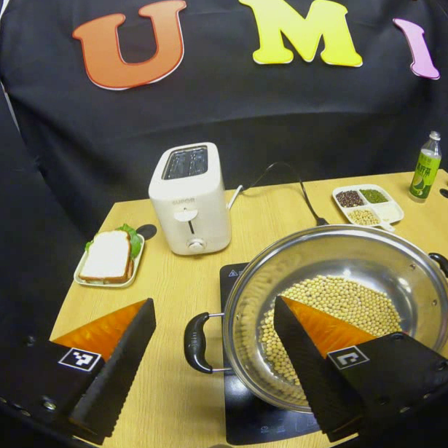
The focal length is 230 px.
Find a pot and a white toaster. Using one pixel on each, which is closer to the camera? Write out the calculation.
Pot: pixel (360, 253), depth ≈ 26.8 cm
White toaster: pixel (186, 186), depth ≈ 35.0 cm
Compare the depths: 26.8 < 35.0
Closer: pot
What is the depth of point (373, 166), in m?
0.664
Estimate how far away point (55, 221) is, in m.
0.581
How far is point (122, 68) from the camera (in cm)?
44.3
